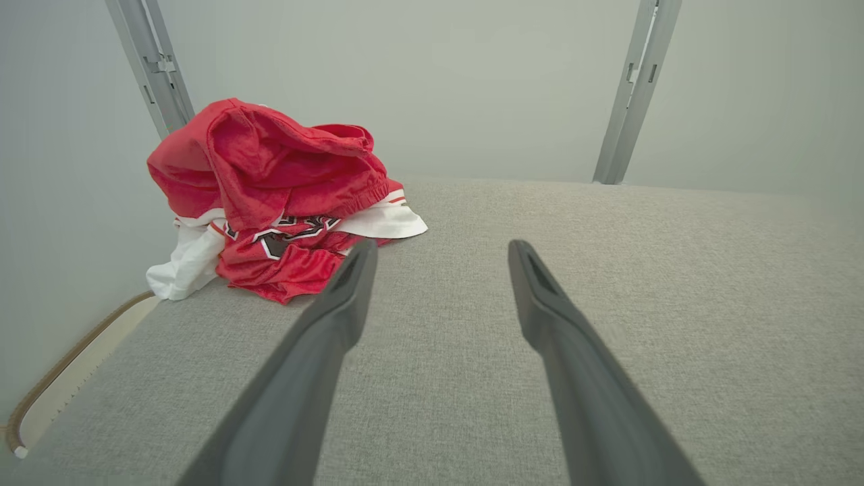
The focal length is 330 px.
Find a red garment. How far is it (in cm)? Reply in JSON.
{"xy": [265, 167], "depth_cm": 26.5}
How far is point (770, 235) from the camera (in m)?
0.366
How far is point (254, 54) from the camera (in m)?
0.698
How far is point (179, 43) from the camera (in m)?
0.694
